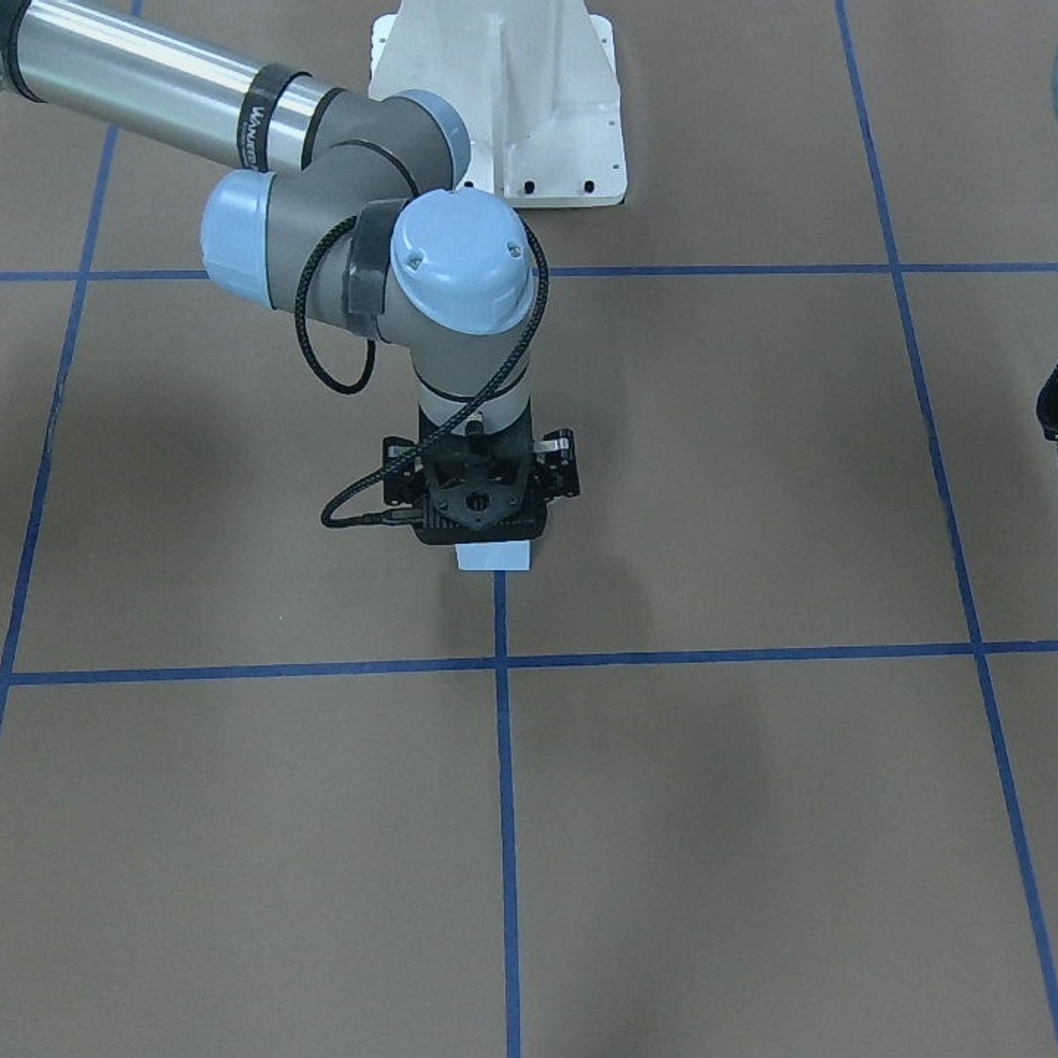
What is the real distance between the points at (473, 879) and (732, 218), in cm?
68.8
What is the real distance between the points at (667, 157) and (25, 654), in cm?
77.6
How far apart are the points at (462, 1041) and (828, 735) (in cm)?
36.1
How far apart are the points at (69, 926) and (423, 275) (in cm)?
54.4
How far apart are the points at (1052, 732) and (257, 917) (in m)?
0.65
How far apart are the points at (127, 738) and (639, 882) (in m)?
0.41
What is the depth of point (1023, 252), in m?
1.04
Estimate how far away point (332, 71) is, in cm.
109.4
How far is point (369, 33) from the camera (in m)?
1.11
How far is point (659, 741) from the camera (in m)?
0.81
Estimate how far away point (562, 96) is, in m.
1.06
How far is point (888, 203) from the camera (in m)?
1.06
